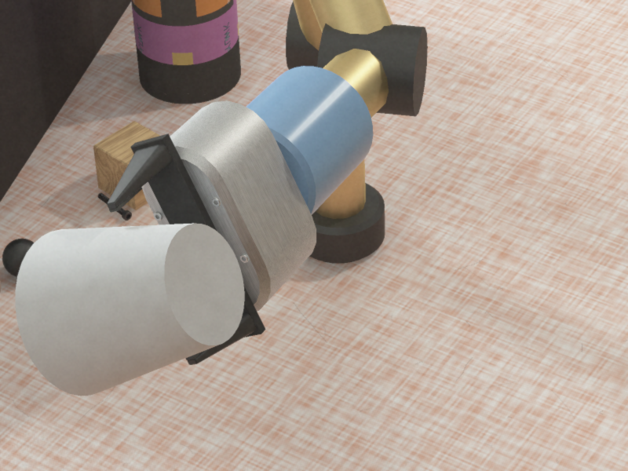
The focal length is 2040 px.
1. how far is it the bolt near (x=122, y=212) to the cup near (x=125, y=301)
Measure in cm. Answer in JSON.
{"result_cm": 63}
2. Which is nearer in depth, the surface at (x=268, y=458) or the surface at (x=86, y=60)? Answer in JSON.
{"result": "surface at (x=268, y=458)"}
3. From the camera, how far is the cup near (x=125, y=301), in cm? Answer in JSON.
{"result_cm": 98}
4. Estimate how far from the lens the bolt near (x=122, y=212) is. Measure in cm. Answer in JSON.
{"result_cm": 160}
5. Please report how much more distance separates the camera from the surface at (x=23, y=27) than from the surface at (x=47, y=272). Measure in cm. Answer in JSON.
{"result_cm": 61}
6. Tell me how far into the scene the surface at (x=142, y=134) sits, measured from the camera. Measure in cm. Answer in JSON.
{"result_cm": 162}
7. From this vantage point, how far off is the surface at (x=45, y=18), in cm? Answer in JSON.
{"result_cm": 166}
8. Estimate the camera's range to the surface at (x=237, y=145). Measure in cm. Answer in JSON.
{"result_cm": 107}
